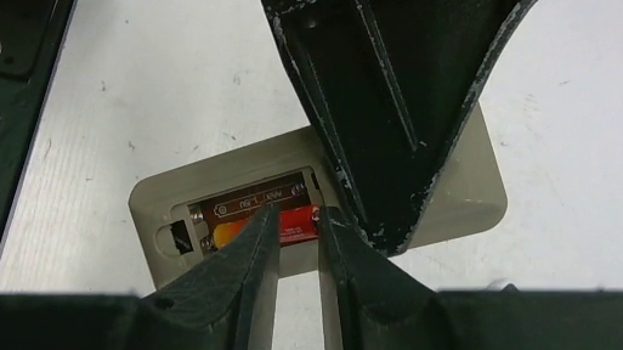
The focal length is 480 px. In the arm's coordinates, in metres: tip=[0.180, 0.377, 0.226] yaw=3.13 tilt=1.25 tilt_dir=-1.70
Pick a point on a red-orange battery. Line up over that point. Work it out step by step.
Red-orange battery: pixel (298, 221)
Going straight down, the gripper lands at: (290, 223)
Offset right in the image ≈ 0.003 m
Offset up in the image ≈ 0.001 m
Image right, in the arm's axes = (cos(yaw), sin(yaw)) = (cos(3.13), sin(3.13)) = (-1.000, 0.012)
Image up, in the arm's axes = (-sin(yaw), cos(yaw)) = (-0.012, -1.000)
Move = offset right × image right + offset up × image up = 0.003 × (-1.000, 0.012) + 0.001 × (-0.012, -1.000) = (-0.003, -0.001) m
Target = tip + move = (0.180, 0.377) + (-0.003, -0.001) = (0.177, 0.376) m
Length of the move = √((-0.003)² + (-0.001)²) = 0.003 m
Lined up to begin with (within 0.02 m)? 0.003 < 0.02, so yes
